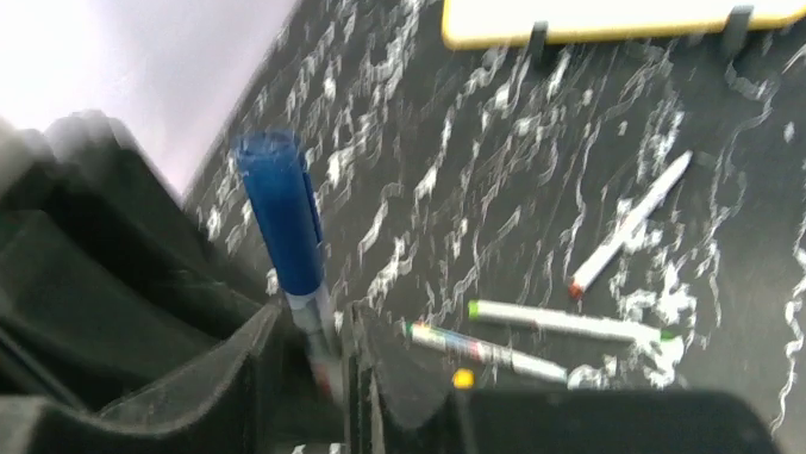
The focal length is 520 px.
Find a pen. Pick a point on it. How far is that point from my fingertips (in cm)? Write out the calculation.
Where the fingertips would meet: at (311, 315), depth ≈ 14.9 cm
Pen: at (586, 273), depth ≈ 36.4 cm
Forward = object depth - fingertip depth = 36.4 - 14.9 = 21.5 cm
Right of the fingertips ≈ 18.3 cm
Down from the fingertips ≈ -0.4 cm
Total distance = √(forward² + right² + down²) = √(21.5² + 18.3² + (-0.4)²) = 28.2 cm
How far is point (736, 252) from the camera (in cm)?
32.4
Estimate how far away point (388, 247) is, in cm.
48.4
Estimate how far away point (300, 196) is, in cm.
10.2
